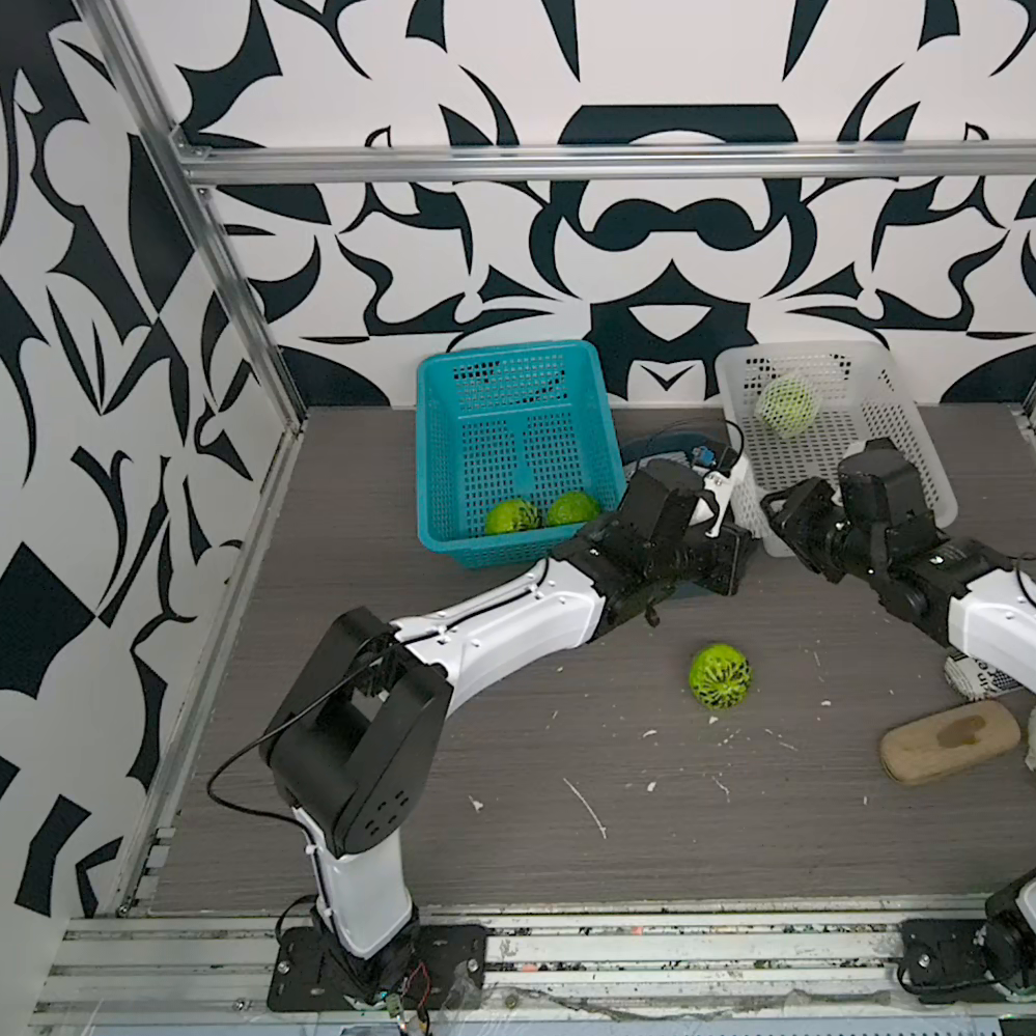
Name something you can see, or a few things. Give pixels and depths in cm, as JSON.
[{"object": "green custard apple sleeved", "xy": [787, 408], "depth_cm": 113.1}, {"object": "white foam net sleeve", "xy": [787, 404], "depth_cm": 112.8}, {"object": "green custard apple", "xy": [720, 678], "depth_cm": 88.0}, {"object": "green custard apple front", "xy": [509, 516], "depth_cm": 101.2}, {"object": "teal perforated plastic basket", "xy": [497, 424], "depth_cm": 120.1}, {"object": "tan sponge block", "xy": [914, 749], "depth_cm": 86.1}]
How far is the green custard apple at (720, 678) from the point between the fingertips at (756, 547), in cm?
15.4
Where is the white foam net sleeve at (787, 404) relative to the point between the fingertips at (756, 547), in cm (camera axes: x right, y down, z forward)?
8.5, -18.5, 25.9
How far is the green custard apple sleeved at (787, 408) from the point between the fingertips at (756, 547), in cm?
33.0
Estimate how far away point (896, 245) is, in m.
1.05
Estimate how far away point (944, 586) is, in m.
0.60
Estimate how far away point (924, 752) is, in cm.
85.6
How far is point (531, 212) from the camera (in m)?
1.01
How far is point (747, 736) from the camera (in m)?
0.91
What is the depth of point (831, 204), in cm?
101.3
